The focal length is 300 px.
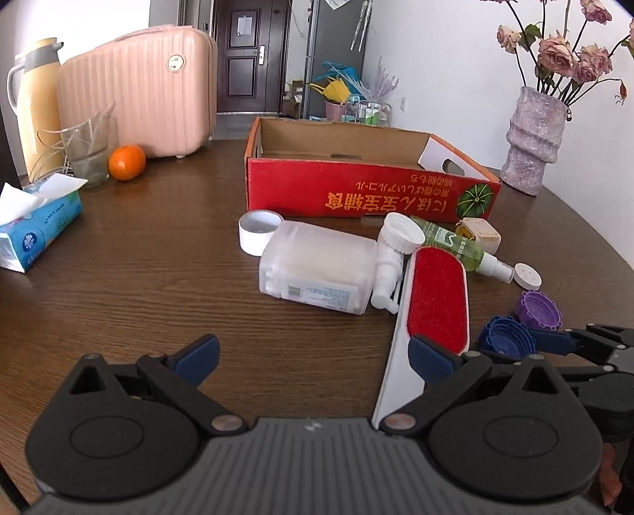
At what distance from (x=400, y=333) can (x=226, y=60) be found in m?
4.778

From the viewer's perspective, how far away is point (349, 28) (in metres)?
2.178

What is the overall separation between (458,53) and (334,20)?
181.3cm

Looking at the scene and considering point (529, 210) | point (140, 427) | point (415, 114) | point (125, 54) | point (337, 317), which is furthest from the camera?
point (415, 114)

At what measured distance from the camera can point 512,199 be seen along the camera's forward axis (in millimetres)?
485

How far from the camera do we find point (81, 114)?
13.63 inches

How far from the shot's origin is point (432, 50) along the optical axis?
1.218 metres

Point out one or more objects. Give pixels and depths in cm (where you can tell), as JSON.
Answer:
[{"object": "red lint brush", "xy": [438, 293], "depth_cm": 21.4}, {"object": "red cardboard box", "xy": [356, 194], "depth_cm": 31.9}, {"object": "clear plastic case", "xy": [317, 269]}, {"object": "tape roll", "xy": [259, 232]}, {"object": "tissue box", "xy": [37, 230]}, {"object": "blue cap", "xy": [507, 337], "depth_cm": 19.8}]

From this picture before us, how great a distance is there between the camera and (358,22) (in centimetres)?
212.5

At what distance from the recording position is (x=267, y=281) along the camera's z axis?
0.217 metres

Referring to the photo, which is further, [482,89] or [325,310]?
[482,89]

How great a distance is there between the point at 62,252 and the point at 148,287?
0.492 ft

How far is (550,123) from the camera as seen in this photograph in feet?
1.368

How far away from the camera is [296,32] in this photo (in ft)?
11.063

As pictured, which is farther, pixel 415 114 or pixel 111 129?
pixel 415 114

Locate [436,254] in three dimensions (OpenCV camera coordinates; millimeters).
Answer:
(111, -9, 254)

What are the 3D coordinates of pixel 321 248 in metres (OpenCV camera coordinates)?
(0.005, -0.012, 0.226)

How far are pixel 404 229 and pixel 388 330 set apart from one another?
0.091m
